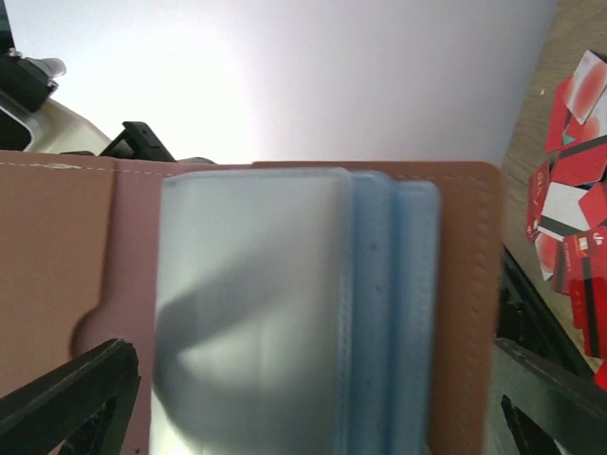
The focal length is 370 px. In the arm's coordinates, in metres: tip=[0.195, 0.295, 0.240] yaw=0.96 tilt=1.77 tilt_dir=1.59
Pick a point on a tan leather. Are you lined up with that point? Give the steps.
Tan leather: at (458, 308)
Going straight down, the gripper lands at: (451, 398)
Gap right in the picture ≈ 0.018 m
Gap up in the picture ≈ -0.012 m (as if seen from straight overhead; perspective puts the point's pixel above the landing spot)
Picture right, in the arm's axes = (cos(yaw), sin(yaw)) = (cos(0.96), sin(0.96)) = (0.574, 0.819)
Picture up, in the arm's axes = (-sin(yaw), cos(yaw)) = (-0.819, 0.574)
Move = gap right × picture right + gap up × picture up = 0.018 × (0.574, 0.819) + (-0.012) × (-0.819, 0.574) = (0.020, 0.008) m
Target = tip + move = (0.195, 0.295) + (0.020, 0.008) = (0.215, 0.303) m
Length of the move = √(0.020² + 0.008²) = 0.022 m
Lined up (within 0.02 m)? 0.022 ≥ 0.02, so no
